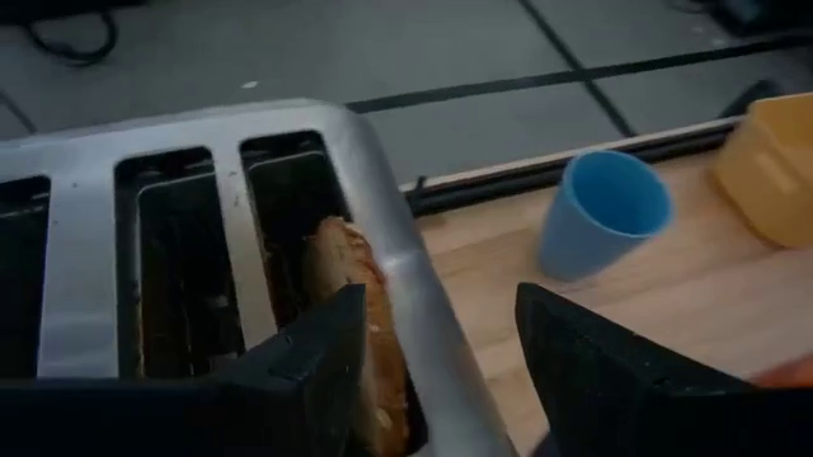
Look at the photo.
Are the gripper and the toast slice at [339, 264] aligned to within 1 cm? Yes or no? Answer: no
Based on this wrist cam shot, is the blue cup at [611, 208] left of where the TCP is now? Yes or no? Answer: no
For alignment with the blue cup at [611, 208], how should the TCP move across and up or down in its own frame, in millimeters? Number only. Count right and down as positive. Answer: 153, 40
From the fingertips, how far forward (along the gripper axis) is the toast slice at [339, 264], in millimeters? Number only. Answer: 30
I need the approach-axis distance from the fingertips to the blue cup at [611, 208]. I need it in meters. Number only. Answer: 0.223
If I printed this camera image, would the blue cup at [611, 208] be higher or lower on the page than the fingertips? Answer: higher
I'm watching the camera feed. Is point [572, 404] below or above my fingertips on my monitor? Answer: below
